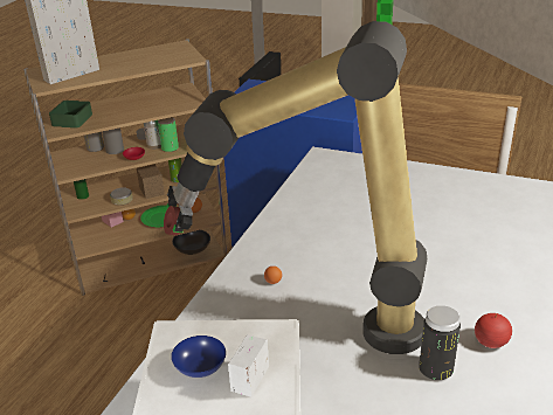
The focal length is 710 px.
Operator: I need to know: is the spot at pixel (323, 346) nearer the camera than the spot at pixel (174, 359) is?
Robot: Nope
Operator: Tell me the distance from the viewpoint to the box @ (248, 365). Measure in cm. Digits only.
Robot: 110
Operator: Taking 61 cm as the threshold, is the bowl @ (199, 355) beyond it from the camera?
Robot: Yep
Operator: How much further away from here is the spot at pixel (82, 70) than the jar @ (440, 343) (cm)? Digits only.
Robot: 117
Operator: Give an estimate of the distance between the bowl @ (199, 355) and the box @ (248, 365). Measure in cm. Digits only.
Robot: 14
